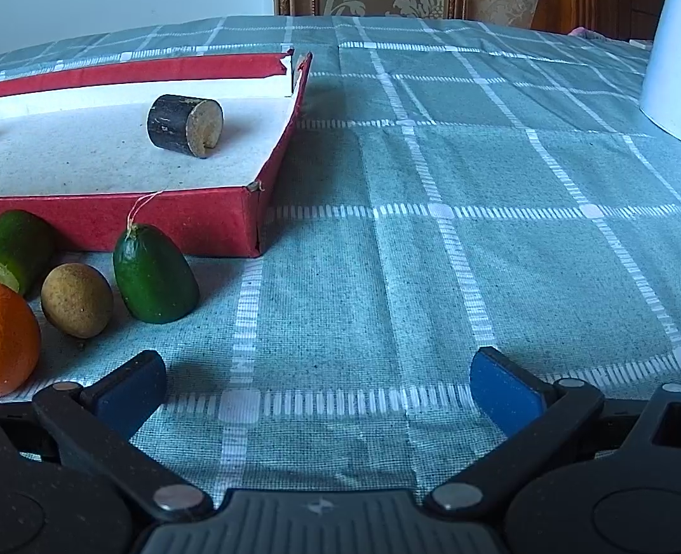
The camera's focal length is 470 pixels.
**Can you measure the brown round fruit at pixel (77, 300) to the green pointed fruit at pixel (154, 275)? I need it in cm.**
3 centimetres

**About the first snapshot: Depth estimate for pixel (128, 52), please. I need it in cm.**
44 centimetres

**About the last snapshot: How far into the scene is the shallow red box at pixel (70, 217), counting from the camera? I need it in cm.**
18 centimetres

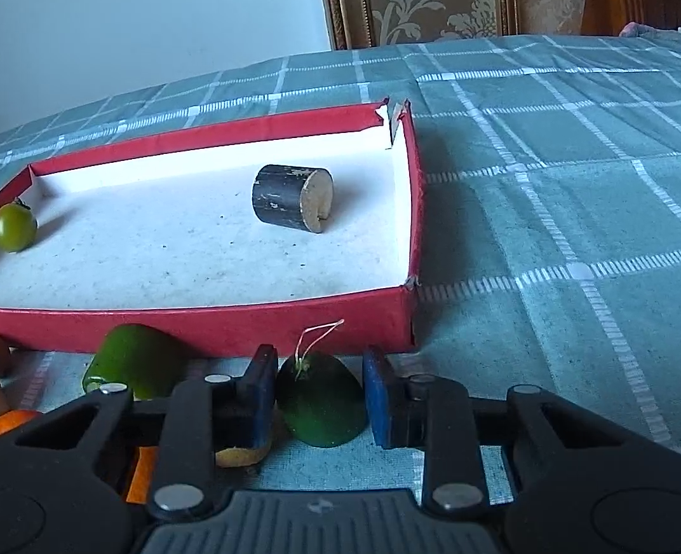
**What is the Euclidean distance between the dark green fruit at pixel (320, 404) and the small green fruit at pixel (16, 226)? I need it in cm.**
27 centimetres

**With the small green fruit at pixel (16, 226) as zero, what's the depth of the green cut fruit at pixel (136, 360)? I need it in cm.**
-11 centimetres

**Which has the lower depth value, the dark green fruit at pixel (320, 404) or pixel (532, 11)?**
The dark green fruit at pixel (320, 404)

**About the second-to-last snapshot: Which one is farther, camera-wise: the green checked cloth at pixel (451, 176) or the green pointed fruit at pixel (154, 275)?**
The green checked cloth

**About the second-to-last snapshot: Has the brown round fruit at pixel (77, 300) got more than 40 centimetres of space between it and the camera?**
Nope

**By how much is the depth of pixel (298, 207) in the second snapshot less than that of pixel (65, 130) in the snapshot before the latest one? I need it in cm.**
6 centimetres

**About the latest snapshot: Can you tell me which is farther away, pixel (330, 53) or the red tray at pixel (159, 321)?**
Pixel (330, 53)

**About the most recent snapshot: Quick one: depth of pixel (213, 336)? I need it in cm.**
18 centimetres

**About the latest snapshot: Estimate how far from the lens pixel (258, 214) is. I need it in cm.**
26 centimetres

